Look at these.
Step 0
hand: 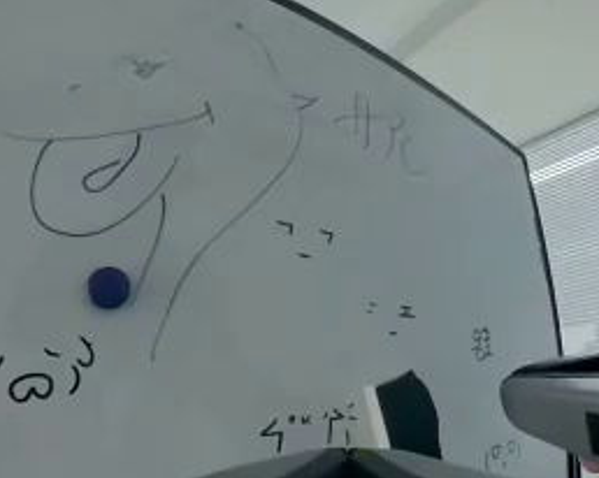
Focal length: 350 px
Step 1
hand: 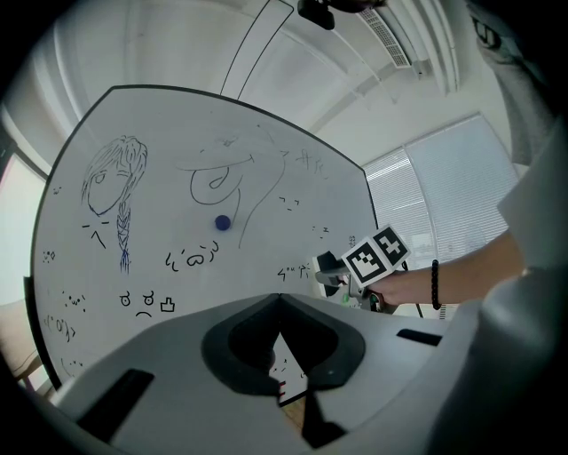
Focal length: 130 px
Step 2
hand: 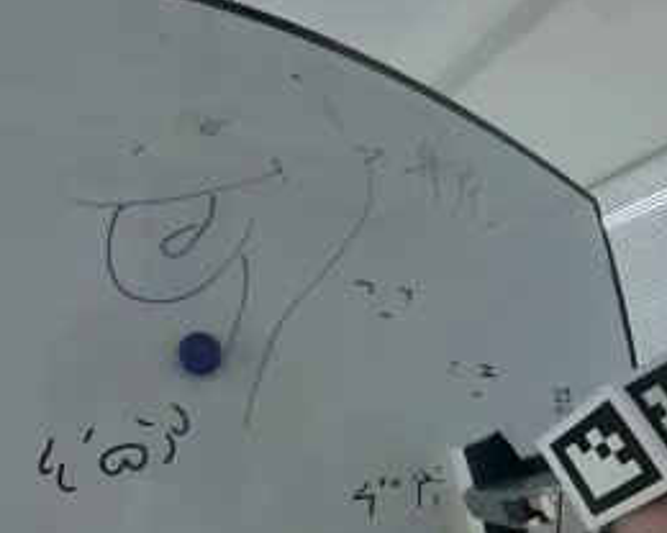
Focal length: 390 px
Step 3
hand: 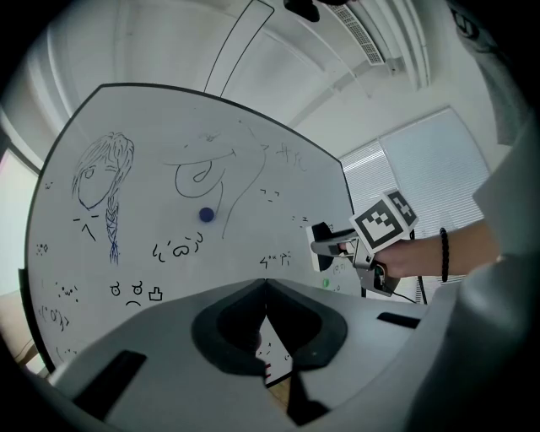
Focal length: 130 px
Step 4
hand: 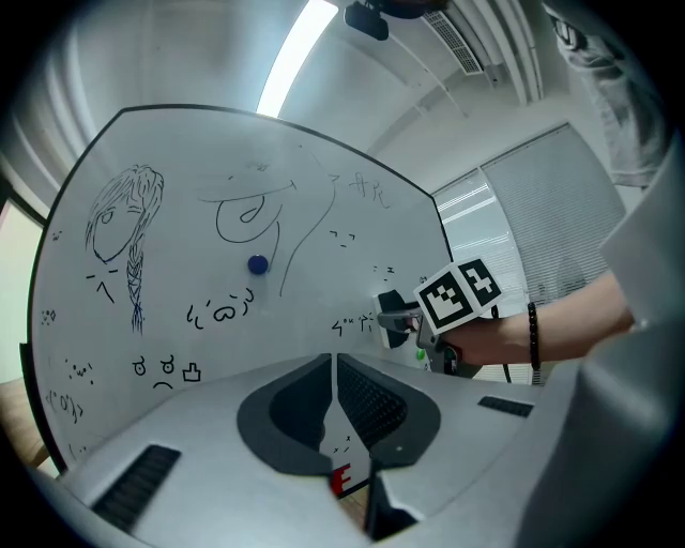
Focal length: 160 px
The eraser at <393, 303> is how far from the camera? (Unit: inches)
12.2
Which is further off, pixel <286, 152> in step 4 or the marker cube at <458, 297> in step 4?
pixel <286, 152> in step 4
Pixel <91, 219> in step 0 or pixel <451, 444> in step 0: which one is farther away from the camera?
pixel <451, 444> in step 0
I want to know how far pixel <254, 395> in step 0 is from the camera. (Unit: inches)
10.3
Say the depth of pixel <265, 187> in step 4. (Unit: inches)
10.4
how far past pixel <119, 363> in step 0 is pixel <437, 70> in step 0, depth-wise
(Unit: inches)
86.4
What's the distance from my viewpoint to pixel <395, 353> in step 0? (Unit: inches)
13.4
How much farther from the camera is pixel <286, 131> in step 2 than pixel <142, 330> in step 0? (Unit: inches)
5.6
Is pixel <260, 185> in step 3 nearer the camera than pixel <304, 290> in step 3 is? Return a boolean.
false
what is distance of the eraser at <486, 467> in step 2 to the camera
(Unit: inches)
11.4
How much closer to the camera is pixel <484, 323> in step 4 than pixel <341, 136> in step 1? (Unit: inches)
72.1
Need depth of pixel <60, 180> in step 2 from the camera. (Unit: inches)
10.4
